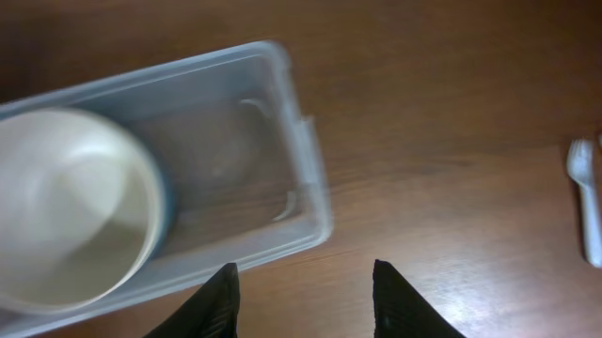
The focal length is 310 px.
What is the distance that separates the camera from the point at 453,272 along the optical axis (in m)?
0.372

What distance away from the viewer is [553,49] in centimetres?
39.5

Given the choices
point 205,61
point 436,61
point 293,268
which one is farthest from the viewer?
point 436,61

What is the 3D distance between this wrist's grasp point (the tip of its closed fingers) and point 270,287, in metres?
0.281

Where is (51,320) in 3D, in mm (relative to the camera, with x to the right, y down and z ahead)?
(-204, 127, 250)

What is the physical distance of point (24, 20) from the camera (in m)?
0.346

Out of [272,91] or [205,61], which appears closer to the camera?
[205,61]

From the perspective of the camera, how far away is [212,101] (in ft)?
1.168

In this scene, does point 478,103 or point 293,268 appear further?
point 478,103

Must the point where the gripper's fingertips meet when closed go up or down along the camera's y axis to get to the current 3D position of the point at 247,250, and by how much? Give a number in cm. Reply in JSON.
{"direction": "down", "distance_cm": 6.1}

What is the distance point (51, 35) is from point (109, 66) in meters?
0.074

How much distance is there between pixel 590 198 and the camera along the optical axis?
0.387m

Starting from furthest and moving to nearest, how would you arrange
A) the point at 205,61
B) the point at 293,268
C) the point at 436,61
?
the point at 436,61
the point at 293,268
the point at 205,61

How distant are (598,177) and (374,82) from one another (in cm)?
31.8

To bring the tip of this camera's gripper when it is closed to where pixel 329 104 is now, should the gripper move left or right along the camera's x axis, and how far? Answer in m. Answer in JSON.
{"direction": "right", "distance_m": 0.038}

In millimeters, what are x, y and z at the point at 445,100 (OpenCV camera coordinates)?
(184, -84, 380)

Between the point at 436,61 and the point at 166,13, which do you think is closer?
the point at 166,13

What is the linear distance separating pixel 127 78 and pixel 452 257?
0.400m

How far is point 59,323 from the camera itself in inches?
9.88

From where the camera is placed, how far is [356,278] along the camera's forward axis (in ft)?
1.189

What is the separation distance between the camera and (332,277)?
360 millimetres

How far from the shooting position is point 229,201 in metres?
0.354

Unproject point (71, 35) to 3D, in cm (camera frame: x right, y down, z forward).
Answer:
(-26.2, -15.4, 34.9)

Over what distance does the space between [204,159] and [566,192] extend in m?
0.456

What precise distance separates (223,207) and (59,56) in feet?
0.837

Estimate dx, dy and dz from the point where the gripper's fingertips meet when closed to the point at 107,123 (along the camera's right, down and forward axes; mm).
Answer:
(-164, -73, 166)

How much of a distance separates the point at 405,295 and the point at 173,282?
0.860ft
